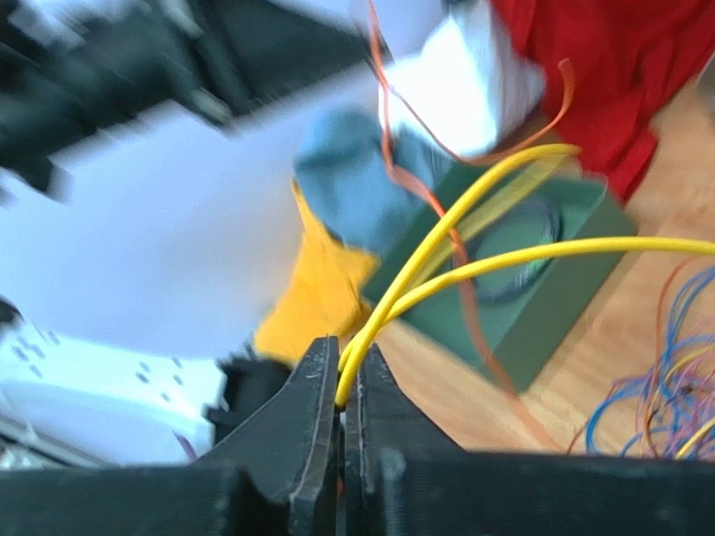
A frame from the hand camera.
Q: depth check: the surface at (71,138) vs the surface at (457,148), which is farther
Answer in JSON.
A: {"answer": "surface at (457,148)"}
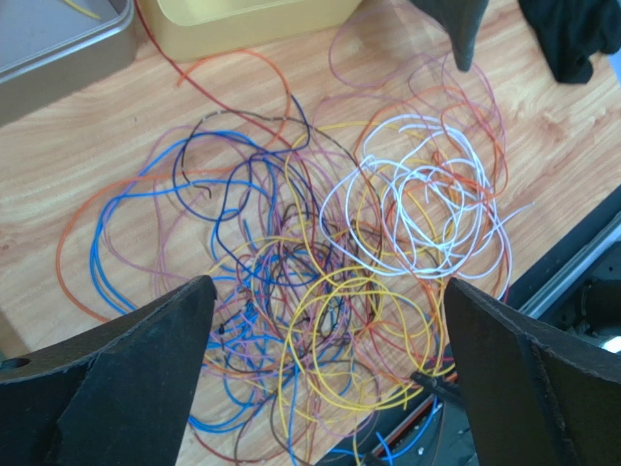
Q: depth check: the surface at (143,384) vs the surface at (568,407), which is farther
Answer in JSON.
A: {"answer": "surface at (143,384)"}
